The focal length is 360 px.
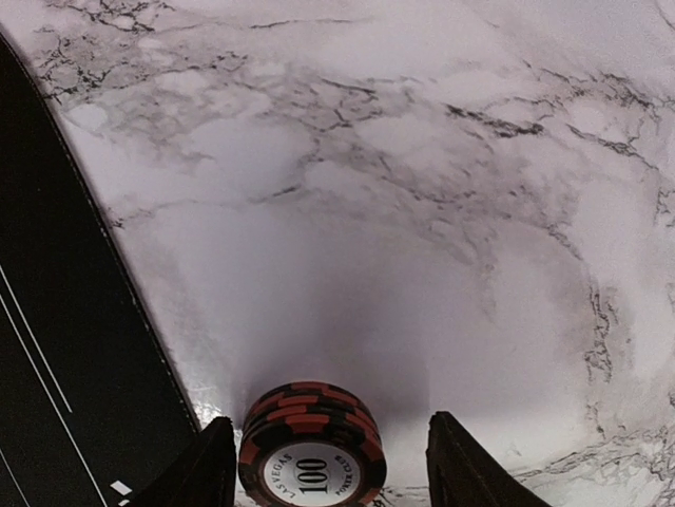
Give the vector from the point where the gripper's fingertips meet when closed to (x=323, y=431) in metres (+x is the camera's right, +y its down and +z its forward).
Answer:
(-0.002, -0.008, -0.013)

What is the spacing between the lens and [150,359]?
3.61 inches

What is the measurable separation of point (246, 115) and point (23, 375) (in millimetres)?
116

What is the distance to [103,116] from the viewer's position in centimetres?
8.3

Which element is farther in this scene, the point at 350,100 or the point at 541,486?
the point at 541,486

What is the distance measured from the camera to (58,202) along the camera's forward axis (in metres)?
0.084

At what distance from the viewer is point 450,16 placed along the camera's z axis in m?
0.082

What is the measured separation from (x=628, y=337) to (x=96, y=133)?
188 millimetres

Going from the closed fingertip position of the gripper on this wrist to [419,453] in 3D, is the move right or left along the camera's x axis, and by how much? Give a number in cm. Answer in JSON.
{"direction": "right", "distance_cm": 2.8}

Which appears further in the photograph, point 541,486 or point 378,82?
point 541,486

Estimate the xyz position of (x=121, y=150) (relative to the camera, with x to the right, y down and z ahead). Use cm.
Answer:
(-5.6, -2.7, 8.5)

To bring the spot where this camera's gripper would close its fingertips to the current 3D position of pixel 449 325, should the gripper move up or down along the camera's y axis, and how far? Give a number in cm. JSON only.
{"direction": "up", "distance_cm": 3.1}

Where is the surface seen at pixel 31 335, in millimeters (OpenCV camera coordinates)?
(-97, 27, 89)

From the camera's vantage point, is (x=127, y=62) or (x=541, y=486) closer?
(x=127, y=62)

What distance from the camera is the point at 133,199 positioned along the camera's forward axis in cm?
8.7

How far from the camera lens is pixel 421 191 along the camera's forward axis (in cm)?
9.0

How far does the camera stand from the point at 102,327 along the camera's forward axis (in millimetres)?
90

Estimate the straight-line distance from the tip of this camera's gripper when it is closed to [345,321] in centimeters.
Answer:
3.3

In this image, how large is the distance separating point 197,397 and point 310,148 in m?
0.077

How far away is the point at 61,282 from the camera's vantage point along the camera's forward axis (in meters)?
0.087

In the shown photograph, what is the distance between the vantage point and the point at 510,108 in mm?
87

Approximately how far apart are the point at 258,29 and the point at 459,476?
0.393 ft

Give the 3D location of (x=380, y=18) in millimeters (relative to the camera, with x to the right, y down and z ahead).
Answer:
(14, -61, 82)

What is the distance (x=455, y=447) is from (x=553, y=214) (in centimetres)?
6.9

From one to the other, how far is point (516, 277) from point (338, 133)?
0.063 meters
